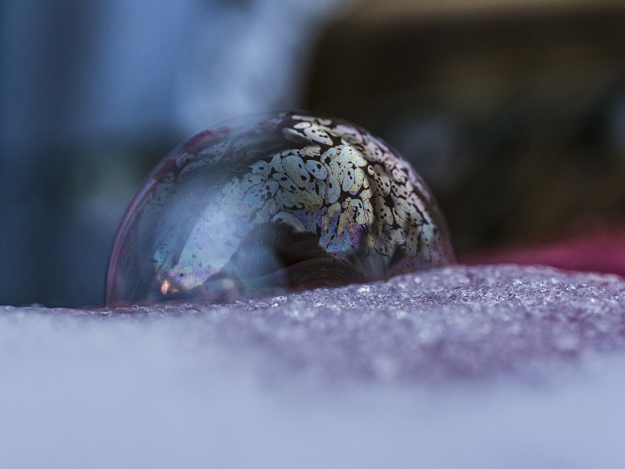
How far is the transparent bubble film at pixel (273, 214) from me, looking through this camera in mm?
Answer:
The transparent bubble film at pixel (273, 214) sits about 126mm away.
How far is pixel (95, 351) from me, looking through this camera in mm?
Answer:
Pixel (95, 351) sits about 101mm away.
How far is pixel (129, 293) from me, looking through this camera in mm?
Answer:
Pixel (129, 293) sits about 133mm away.
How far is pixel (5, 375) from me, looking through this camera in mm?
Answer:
Pixel (5, 375) sits about 97mm away.
